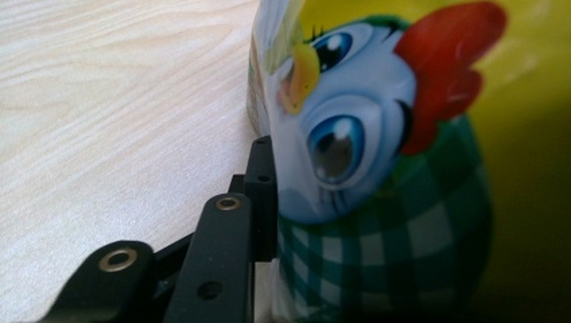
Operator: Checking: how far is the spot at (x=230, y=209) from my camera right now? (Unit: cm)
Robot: 7.5cm.
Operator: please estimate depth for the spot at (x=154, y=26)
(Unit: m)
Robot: 0.160m.
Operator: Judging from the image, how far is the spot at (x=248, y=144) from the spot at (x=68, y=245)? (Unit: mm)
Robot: 77mm.
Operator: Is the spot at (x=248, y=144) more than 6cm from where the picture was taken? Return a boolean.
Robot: True
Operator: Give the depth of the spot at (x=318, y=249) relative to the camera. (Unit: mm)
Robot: 69mm.
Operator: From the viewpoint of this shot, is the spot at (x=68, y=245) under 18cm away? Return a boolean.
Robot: True
